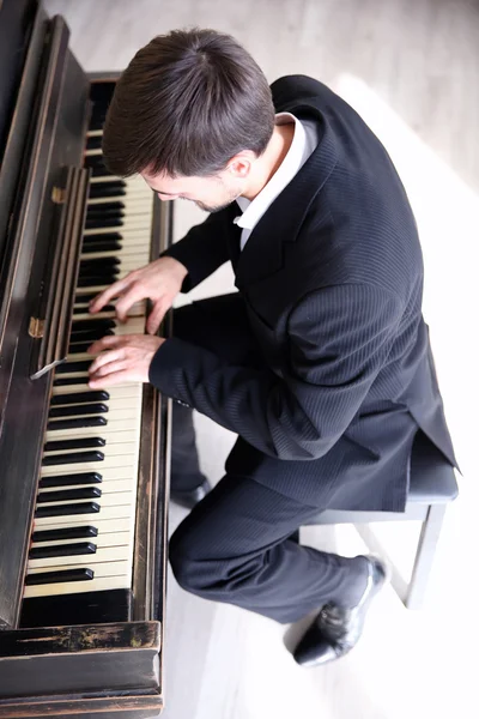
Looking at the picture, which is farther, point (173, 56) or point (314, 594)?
point (314, 594)

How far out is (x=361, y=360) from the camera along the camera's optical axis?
127cm

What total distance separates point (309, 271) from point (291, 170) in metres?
0.19

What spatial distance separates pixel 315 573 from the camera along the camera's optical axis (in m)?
1.70

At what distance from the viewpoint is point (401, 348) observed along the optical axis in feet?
4.69

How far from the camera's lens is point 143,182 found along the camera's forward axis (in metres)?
1.90

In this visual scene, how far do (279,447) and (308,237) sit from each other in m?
0.38

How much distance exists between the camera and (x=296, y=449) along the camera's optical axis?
1.43 meters

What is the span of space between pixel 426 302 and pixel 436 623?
1.02 meters

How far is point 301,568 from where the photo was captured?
1.68 m

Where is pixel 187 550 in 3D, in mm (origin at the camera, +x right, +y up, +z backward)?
(-101, -370, -1591)

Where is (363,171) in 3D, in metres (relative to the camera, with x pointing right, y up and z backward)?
(0.20, 0.30, -1.32)

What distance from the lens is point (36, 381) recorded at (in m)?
1.44

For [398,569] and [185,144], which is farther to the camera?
[398,569]

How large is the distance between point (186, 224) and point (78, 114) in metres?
1.00

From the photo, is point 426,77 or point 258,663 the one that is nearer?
point 258,663

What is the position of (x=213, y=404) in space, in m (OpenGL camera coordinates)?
(-0.05, -0.08, -1.50)

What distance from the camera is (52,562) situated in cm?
129

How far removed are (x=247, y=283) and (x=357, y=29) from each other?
249cm

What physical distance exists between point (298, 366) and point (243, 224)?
10.3 inches

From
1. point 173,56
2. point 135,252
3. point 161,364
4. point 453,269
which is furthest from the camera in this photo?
point 453,269

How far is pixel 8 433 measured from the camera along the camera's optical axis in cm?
131

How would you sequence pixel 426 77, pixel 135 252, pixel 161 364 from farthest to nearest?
1. pixel 426 77
2. pixel 135 252
3. pixel 161 364
